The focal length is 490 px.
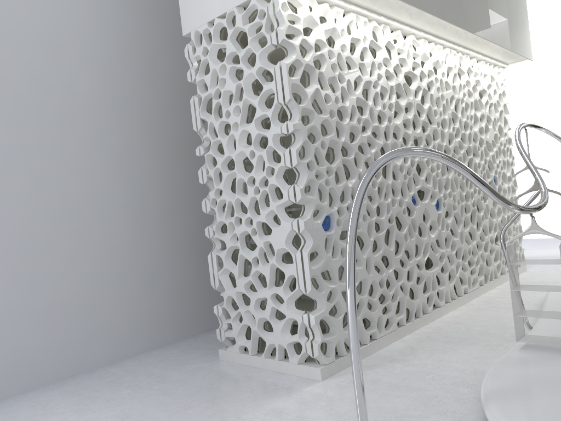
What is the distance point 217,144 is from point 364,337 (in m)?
2.18

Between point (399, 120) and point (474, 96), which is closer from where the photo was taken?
point (399, 120)

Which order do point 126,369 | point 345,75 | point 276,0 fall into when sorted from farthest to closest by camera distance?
point 126,369 > point 345,75 > point 276,0

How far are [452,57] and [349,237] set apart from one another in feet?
14.1

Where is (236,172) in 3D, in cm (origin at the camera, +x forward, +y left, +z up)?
(427, 39, 33)

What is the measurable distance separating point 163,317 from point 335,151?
273 cm

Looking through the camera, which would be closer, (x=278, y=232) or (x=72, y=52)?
(x=278, y=232)

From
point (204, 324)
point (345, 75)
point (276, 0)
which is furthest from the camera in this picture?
point (204, 324)

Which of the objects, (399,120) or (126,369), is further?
(399,120)

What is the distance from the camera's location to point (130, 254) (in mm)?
5172

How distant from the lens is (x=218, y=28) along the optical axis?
4327 mm

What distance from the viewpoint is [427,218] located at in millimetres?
5320

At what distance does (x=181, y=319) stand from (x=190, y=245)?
86 centimetres

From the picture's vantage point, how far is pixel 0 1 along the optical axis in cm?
443

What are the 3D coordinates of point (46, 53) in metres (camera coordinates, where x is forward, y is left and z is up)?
(4.70, 2.26, 1.52)

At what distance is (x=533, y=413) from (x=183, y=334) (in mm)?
3885

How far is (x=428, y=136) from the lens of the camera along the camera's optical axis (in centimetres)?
546

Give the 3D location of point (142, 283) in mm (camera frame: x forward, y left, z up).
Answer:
(5252, 1489, -791)

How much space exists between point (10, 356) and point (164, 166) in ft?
8.00

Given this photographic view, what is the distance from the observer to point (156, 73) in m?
5.58

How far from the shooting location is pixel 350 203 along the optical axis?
4252mm

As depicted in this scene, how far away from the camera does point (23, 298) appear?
439 centimetres

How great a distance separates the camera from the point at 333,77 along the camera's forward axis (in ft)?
13.8
